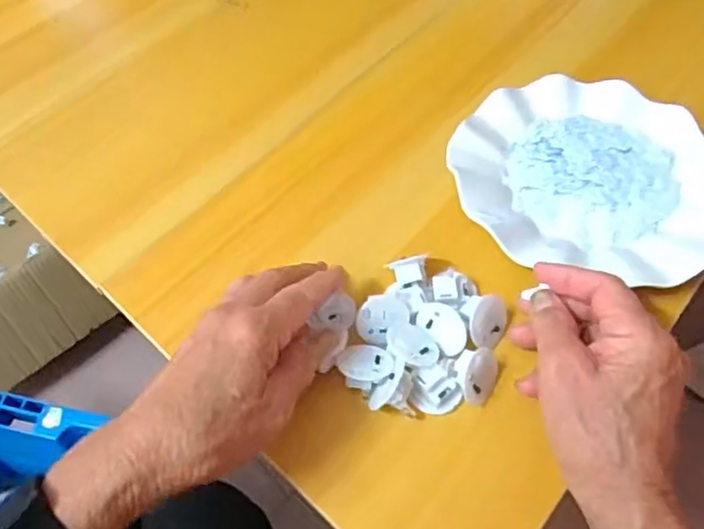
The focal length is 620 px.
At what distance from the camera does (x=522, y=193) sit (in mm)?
452

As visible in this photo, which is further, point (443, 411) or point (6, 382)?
point (6, 382)

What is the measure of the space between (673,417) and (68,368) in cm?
86.6

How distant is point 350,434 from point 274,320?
3.62 inches

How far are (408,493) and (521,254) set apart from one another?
16.2 centimetres

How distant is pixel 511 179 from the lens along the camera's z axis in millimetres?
457

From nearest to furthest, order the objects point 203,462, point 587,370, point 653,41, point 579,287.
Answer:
point 203,462 → point 587,370 → point 579,287 → point 653,41

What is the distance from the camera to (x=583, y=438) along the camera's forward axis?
0.314 meters

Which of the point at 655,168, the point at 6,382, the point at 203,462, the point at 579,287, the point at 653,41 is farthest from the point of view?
the point at 6,382

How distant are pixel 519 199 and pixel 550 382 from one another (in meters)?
0.163

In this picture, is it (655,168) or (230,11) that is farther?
(230,11)

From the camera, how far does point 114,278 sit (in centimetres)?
42.7

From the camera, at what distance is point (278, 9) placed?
0.599 meters

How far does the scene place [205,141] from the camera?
1.647ft

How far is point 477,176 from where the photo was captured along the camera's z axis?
1.493ft

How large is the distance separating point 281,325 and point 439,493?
0.423 feet

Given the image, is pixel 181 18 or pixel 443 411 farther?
pixel 181 18

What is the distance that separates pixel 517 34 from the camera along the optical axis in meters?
0.559

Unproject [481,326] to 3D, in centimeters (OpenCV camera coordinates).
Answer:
(7.7, 3.5, 38.6)

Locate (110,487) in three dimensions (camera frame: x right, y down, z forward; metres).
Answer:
(-0.103, 0.093, 0.269)

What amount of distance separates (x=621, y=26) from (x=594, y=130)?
156 millimetres

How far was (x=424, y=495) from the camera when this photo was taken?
0.357 metres

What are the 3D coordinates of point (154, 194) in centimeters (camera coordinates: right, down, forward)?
(-15.4, -5.6, 47.1)
